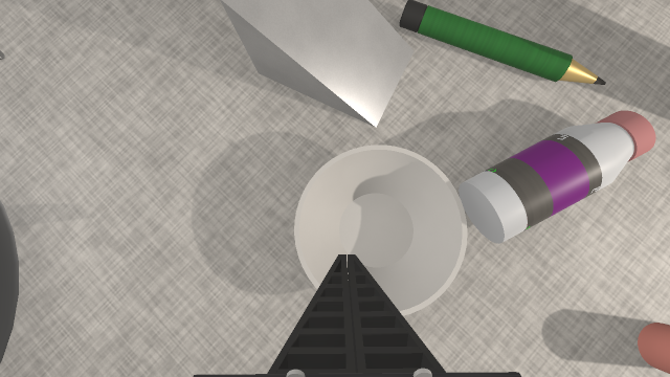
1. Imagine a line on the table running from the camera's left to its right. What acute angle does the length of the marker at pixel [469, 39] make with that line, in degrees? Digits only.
23
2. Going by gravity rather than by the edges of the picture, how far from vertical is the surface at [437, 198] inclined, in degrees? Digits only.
41
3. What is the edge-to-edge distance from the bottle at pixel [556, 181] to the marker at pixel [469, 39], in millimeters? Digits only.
26
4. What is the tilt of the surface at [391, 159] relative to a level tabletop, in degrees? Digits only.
51
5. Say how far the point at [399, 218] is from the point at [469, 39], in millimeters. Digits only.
131
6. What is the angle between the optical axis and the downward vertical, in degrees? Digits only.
9
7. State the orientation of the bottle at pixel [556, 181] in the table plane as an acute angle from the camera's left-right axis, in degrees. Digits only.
28
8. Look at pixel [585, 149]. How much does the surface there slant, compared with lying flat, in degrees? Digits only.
15
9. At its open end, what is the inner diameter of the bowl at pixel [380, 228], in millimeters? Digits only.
95
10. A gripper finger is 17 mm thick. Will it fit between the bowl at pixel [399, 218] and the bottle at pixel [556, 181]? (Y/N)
N
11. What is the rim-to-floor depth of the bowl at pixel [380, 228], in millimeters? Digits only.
26
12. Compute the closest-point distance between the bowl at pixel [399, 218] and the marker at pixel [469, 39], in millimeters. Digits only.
93
